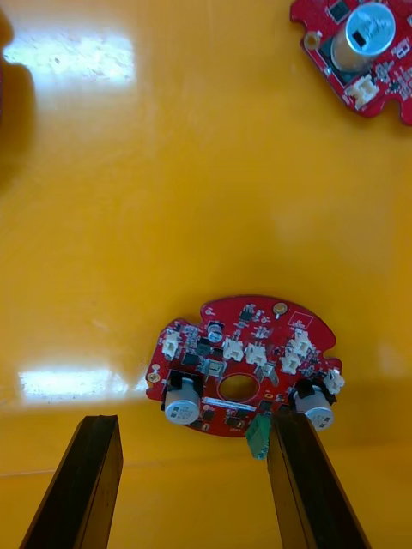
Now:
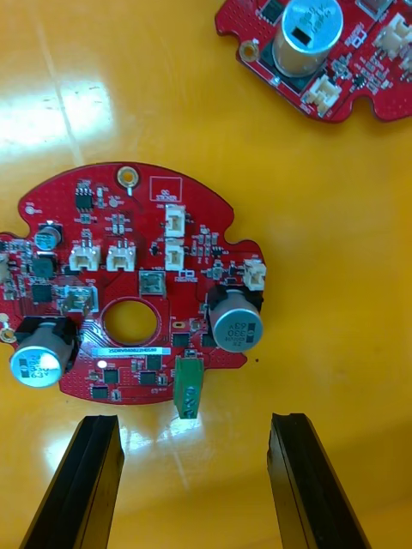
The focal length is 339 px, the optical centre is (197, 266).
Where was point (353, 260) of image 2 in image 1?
[352, 236]
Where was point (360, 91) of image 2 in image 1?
[392, 95]
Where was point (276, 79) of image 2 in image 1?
[329, 69]
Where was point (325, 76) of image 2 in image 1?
[369, 76]
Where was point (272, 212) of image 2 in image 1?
[297, 181]
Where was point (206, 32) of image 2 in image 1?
[280, 15]
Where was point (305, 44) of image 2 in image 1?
[360, 46]
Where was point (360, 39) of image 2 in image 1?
[403, 51]
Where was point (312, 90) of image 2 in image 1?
[356, 85]
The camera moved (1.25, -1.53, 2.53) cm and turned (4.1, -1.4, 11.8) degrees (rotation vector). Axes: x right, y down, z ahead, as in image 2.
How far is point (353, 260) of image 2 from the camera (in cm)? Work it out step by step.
Match in image 1: (352, 236)
Lens distortion: small
Without the rotation = (352, 236) rotated by (-4.1, 1.4, -11.8) degrees = (354, 228)
Parallax in y = 228 - 260 = -32 px
Pixels from centre = 228 - 266 = -38 px
Depth = (focal length × move down - pixels from centre × move ahead) / parallax = (339 × (-1.53) - (-38) × 2.53) / (-32) = (-518.67 - (-96.14)) / (-32) = -422.53 / (-32) = 13.2 cm
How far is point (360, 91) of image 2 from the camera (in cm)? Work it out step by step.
Match in image 1: (392, 95)
Lens distortion: small
Without the rotation = (392, 95) rotated by (-4.1, 1.4, -11.8) degrees = (360, 87)
Parallax in y = 87 - 91 = -4 px, too small to triangulate
Depth ≈ 10.3 cm
